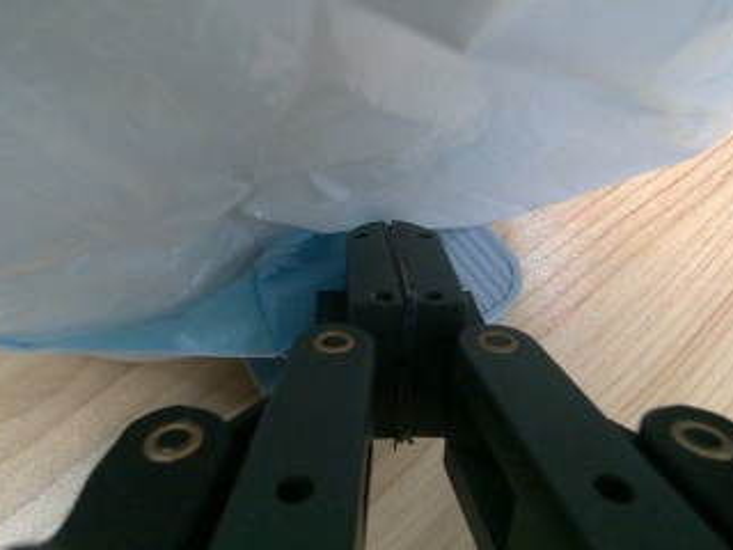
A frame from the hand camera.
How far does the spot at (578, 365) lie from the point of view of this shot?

The depth is 138 mm.

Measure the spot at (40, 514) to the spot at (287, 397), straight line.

Approximately 89 mm.

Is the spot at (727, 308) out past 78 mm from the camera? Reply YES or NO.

YES

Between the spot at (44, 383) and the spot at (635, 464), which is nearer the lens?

The spot at (635, 464) is nearer the lens.

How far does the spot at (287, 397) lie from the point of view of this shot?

It's about 64 mm away.

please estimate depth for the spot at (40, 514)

The depth is 111 mm.

